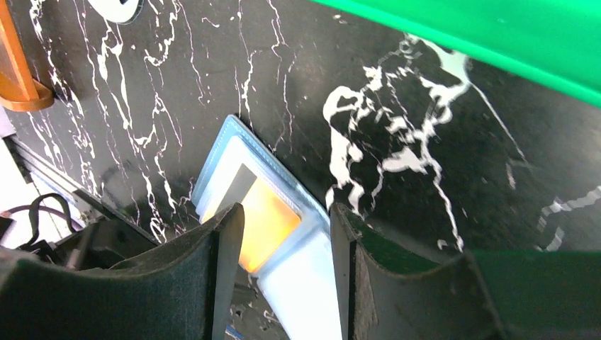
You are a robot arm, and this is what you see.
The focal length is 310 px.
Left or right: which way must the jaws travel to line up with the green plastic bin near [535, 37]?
right

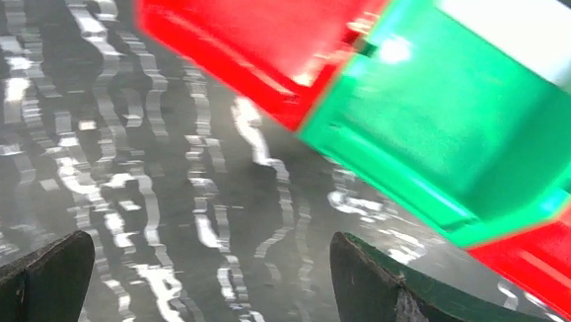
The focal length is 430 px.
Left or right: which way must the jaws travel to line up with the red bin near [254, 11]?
right

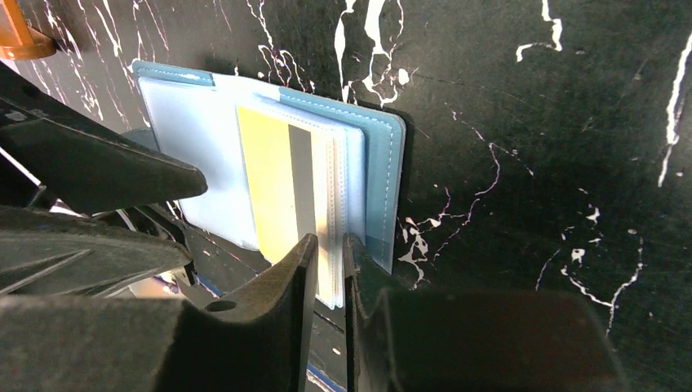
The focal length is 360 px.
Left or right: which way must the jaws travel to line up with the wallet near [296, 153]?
left

